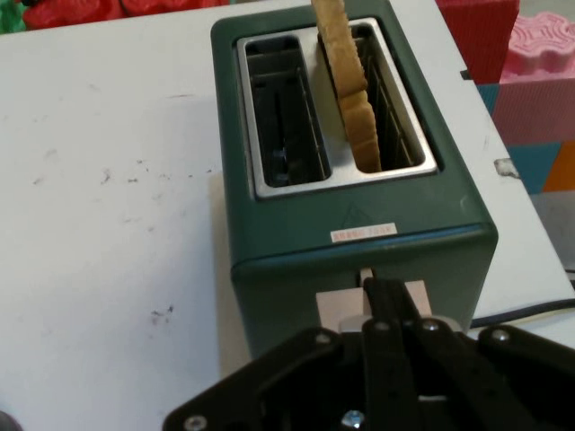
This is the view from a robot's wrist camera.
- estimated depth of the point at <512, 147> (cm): 104.5
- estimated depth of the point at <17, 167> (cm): 53.5
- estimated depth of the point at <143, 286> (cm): 43.4
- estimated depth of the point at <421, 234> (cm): 25.0
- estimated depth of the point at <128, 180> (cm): 50.9
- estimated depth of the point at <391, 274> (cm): 25.8
